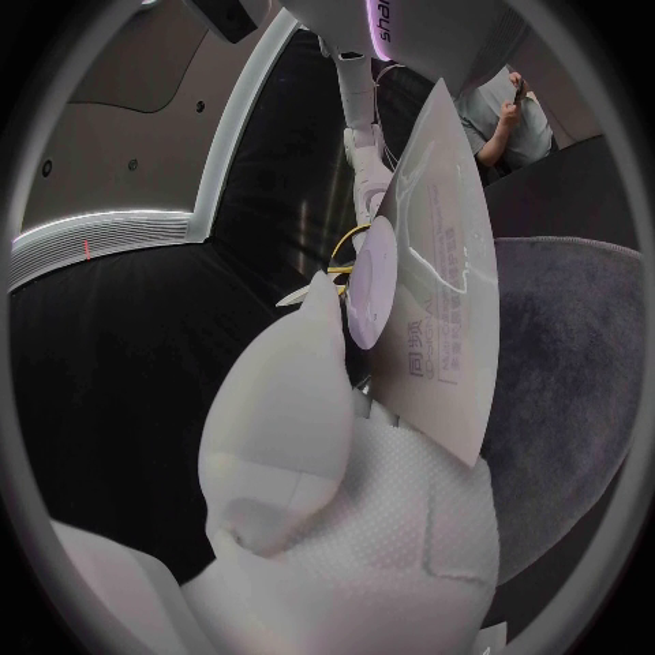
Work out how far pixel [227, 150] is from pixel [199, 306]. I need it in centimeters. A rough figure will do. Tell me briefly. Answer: Taking depth into account, pixel [227, 150] and pixel [199, 306] are 115cm apart.
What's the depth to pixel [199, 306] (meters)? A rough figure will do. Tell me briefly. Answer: From the lens, pixel [199, 306] is about 0.92m away.
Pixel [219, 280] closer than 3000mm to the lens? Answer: Yes.
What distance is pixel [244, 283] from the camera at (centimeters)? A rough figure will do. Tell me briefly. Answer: Pixel [244, 283] is at a depth of 134cm.
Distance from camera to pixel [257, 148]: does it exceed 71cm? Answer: Yes.
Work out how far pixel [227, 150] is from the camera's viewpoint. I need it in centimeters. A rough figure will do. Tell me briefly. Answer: Looking through the camera, pixel [227, 150] is about 116cm away.
